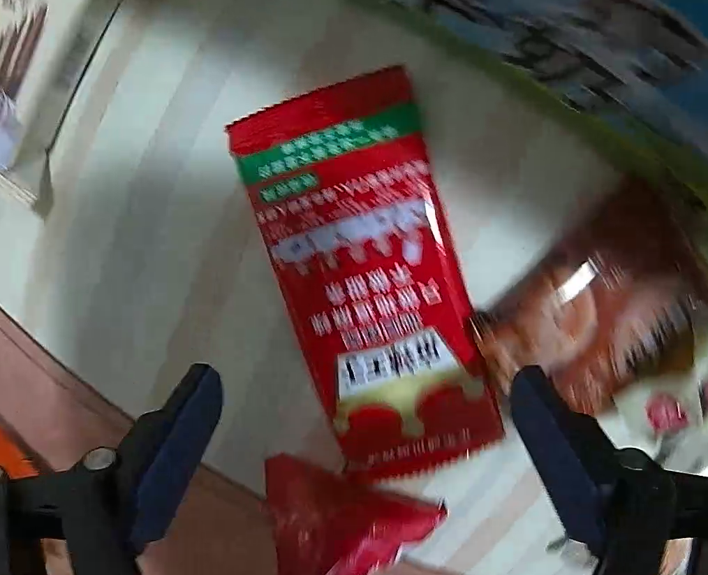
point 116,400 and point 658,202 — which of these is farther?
point 116,400

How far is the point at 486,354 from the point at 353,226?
5.9 cm

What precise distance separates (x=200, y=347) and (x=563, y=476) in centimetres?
12.4

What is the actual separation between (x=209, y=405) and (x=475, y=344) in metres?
0.08

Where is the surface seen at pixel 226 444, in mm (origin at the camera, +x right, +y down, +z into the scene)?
(-50, 62, 158)

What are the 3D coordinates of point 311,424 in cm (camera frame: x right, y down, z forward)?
(-1.6, 5.0, 15.2)

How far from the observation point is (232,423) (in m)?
0.15

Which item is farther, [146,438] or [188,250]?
[188,250]

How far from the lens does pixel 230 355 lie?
0.15m

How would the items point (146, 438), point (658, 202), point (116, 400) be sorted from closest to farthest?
point (146, 438), point (658, 202), point (116, 400)

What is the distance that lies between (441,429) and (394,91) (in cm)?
11.3

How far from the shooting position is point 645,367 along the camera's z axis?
0.12 metres

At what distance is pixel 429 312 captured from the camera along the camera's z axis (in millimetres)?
135

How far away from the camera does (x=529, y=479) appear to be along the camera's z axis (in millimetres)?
150

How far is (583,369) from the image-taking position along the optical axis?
129 mm

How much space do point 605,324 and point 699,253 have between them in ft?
0.15

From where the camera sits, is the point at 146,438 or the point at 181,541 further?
the point at 181,541

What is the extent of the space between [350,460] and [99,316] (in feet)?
0.37

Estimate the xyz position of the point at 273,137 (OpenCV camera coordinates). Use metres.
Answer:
(-0.026, -0.047, 0.129)

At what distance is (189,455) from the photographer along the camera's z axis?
8.7 cm

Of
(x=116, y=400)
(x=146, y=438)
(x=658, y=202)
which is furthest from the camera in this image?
(x=116, y=400)

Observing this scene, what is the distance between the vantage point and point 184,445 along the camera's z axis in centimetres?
8.6

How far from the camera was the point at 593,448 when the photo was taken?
72 mm
